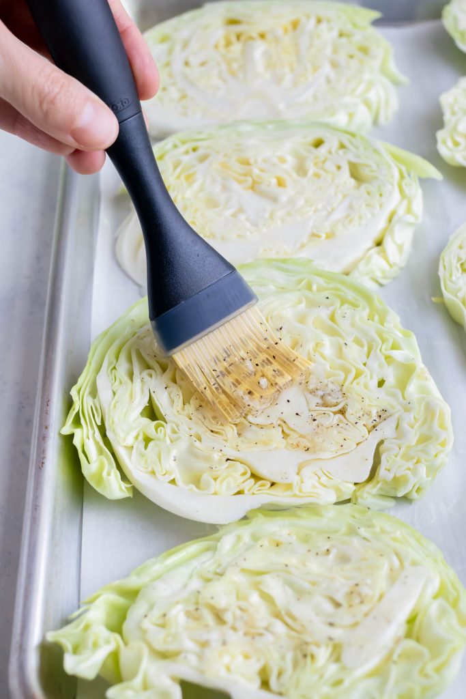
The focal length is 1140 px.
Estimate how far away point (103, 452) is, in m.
0.435
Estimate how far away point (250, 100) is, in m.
0.595
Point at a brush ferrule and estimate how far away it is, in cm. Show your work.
Position in the image: (202, 313)
Endpoints: (156, 340), (248, 285)
Span in pixels = sqrt((248 - 156)**2 + (340 - 285)**2) = 107 px
Actual span ~ 4.0 cm
Depth = focal length * actual span / span in pixels = 1140 * 4.0 / 107 = 42.6 cm
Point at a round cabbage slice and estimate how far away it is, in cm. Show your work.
Position in the image: (294, 436)
Endpoints: (62, 431), (437, 391)
Span in pixels = sqrt((437 - 62)**2 + (431 - 391)**2) = 377 px
Actual span ~ 14.4 cm
Depth = focal length * actual span / span in pixels = 1140 * 14.4 / 377 = 43.5 cm
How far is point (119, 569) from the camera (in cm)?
42.2
